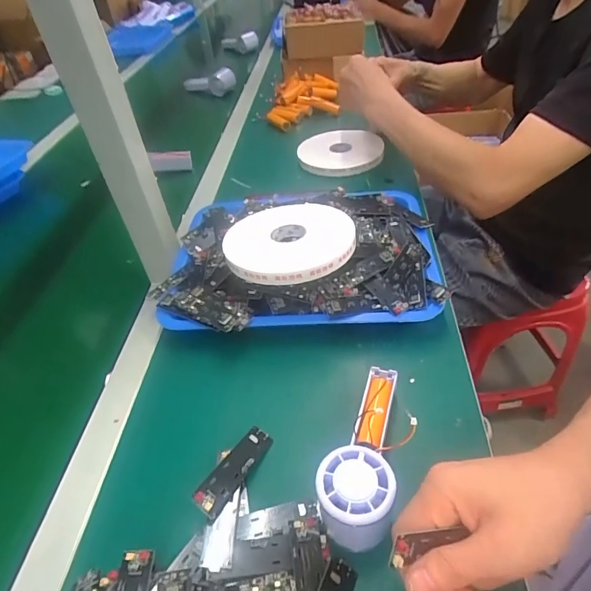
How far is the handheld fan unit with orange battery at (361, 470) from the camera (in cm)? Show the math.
Edge pixels: (370, 368), (369, 550)
True size ≈ 15.4 cm
Size in pixels = √((370 − 369)² + (550 − 368)²) = 182 px
Focal length ≈ 410 px
Distance = focal length × true size / size in pixels = 410 × 15.4 / 182 = 34.7 cm
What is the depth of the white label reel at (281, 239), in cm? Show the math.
Edge pixels: (223, 254), (355, 230)
True size ≈ 15.3 cm
Size in pixels = √((355 − 223)² + (254 − 230)²) = 134 px
Distance = focal length × true size / size in pixels = 410 × 15.3 / 134 = 46.8 cm
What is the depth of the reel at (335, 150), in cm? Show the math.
Edge pixels: (296, 152), (384, 152)
True size ≈ 16.6 cm
Size in pixels = 384 − 296 = 88 px
Distance = focal length × true size / size in pixels = 410 × 16.6 / 88 = 77.3 cm
